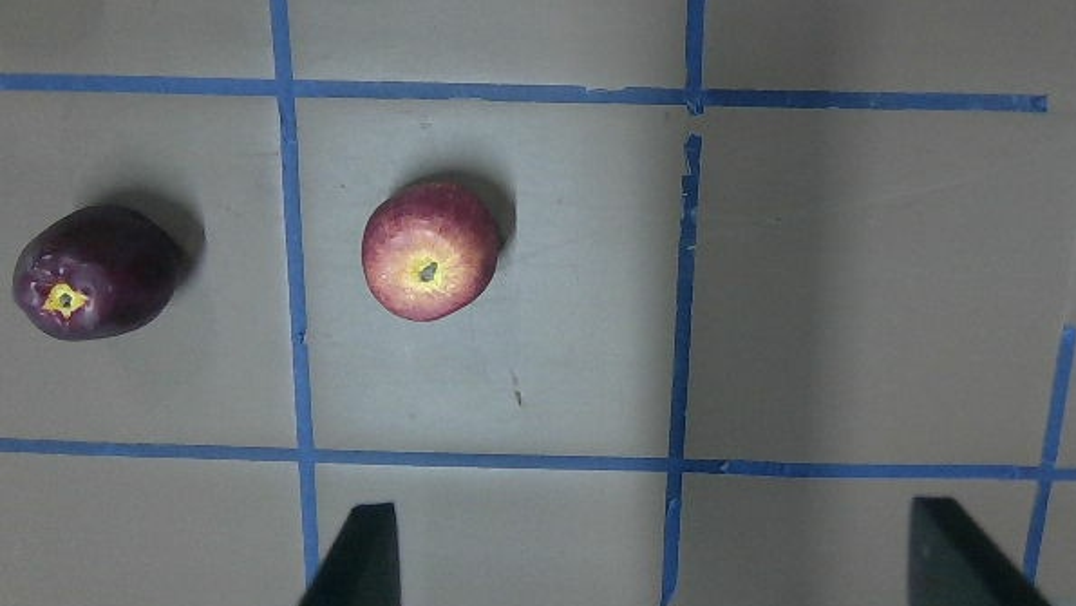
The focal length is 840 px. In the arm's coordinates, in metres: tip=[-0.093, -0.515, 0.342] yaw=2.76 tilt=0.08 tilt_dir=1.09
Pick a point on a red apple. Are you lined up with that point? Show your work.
Red apple: pixel (429, 274)
Where the gripper would land: (612, 198)
Offset right in the picture ≈ -0.101 m
Offset up in the picture ≈ -0.029 m
Picture right, in the arm's axes = (cos(yaw), sin(yaw)) = (cos(2.76), sin(2.76)) = (-0.928, 0.372)
Picture up, in the arm's axes = (-sin(yaw), cos(yaw)) = (-0.372, -0.928)
Move = offset right × picture right + offset up × picture up = -0.101 × (-0.928, 0.372) + (-0.029) × (-0.372, -0.928) = (0.105, -0.011) m
Goal = tip + move = (-0.093, -0.515) + (0.105, -0.011) = (0.012, -0.526) m
Length of the move = √(0.105² + (-0.011)²) = 0.106 m
Lined up (within 0.02 m)? 0.106 ≥ 0.02, so no
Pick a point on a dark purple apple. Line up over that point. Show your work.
Dark purple apple: pixel (94, 274)
Where the gripper would land: (612, 198)
Offset right in the picture ≈ -0.275 m
Offset up in the picture ≈ -0.023 m
Picture right, in the arm's axes = (cos(yaw), sin(yaw)) = (cos(2.76), sin(2.76)) = (-0.928, 0.372)
Picture up, in the arm's axes = (-sin(yaw), cos(yaw)) = (-0.372, -0.928)
Move = offset right × picture right + offset up × picture up = -0.275 × (-0.928, 0.372) + (-0.023) × (-0.372, -0.928) = (0.264, -0.081) m
Goal = tip + move = (-0.093, -0.515) + (0.264, -0.081) = (0.171, -0.596) m
Length of the move = √(0.264² + (-0.081)²) = 0.276 m
Already lined up (within 0.02 m)? 0.276 ≥ 0.02, so no
